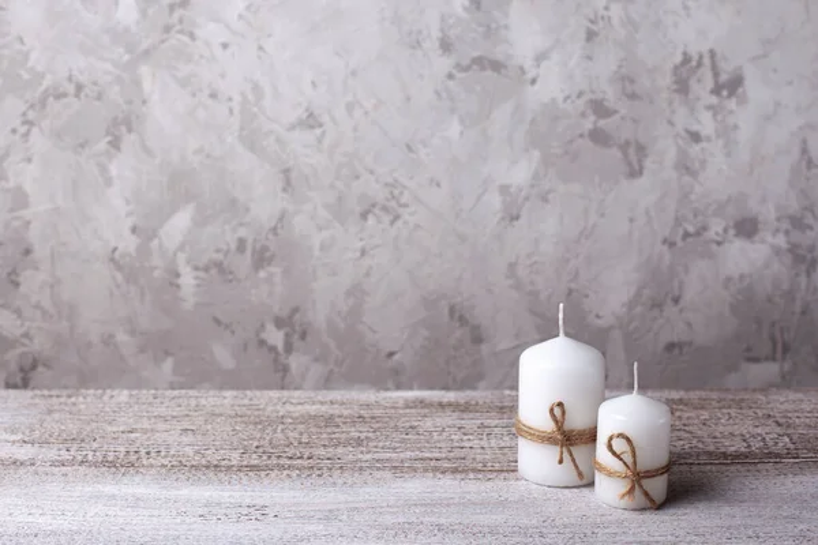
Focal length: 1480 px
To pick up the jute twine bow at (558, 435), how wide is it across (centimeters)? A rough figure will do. 5
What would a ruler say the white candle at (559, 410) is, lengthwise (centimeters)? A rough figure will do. 12
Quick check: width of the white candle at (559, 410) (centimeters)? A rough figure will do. 5
